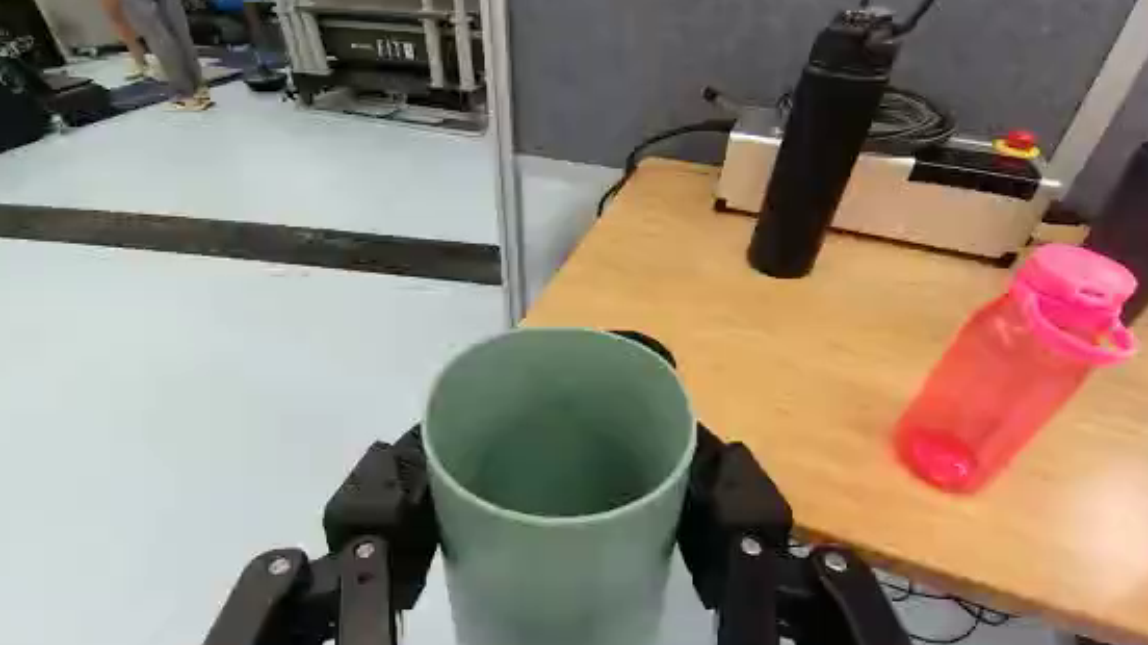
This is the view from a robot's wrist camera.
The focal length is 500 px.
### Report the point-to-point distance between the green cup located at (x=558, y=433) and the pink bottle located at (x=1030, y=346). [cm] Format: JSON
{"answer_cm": 27.4}

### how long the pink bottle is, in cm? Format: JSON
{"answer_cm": 17.2}

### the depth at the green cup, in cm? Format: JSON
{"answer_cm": 18.4}

